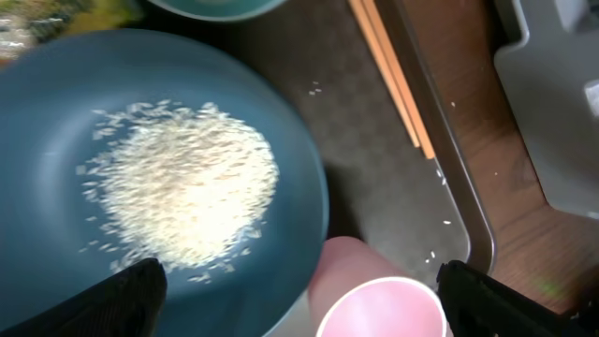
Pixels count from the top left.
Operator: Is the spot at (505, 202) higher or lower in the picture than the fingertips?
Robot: higher
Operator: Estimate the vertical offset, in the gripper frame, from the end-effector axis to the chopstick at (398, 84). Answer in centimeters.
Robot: up: 2.9 cm
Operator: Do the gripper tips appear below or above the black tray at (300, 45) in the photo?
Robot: below
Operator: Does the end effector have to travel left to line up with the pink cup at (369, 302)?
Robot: nope
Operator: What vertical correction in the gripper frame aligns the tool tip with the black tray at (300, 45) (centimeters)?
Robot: up: 5.6 cm
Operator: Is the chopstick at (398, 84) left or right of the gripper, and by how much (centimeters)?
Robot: right: 7.3 cm
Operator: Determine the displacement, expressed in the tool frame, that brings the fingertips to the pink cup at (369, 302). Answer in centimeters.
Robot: right: 4.8 cm, then down: 10.8 cm, then forward: 8.1 cm
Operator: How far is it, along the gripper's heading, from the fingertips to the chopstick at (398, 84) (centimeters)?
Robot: 16.1 cm
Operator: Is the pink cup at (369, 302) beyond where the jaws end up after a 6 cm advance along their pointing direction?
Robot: yep
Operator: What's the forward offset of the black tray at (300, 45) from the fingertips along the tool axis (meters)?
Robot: 0.157 m
